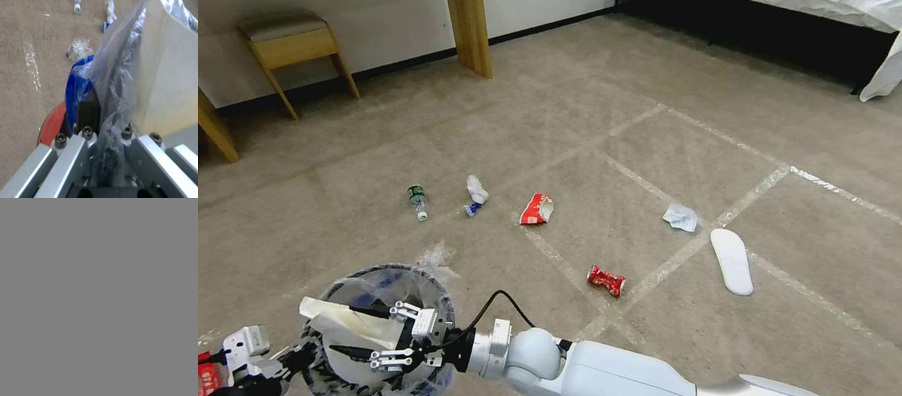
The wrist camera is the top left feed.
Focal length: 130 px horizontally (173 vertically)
The distance from the camera to the surface at x=57, y=9 is 0.667 metres.
Seen from the camera, of the surface at x=33, y=145 and the surface at x=69, y=61 the further one is the surface at x=69, y=61.
The estimated depth of the surface at x=19, y=162 from the camera is 0.396 metres.
The depth at the surface at x=14, y=131 is 0.411 metres.
The vector from the surface at x=14, y=131 to the surface at x=5, y=174 has a length of 0.096 metres.
The depth at the surface at x=25, y=150 is 0.412 metres.
The distance between the lens and the surface at x=5, y=174 is 0.369 metres.
